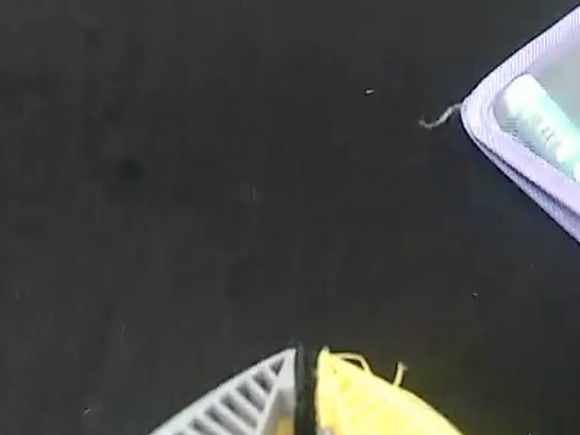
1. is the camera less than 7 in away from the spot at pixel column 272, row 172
No.
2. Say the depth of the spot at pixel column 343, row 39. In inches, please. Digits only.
12.4
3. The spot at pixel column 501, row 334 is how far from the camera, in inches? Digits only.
9.7
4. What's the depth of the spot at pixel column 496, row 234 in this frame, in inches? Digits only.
10.5
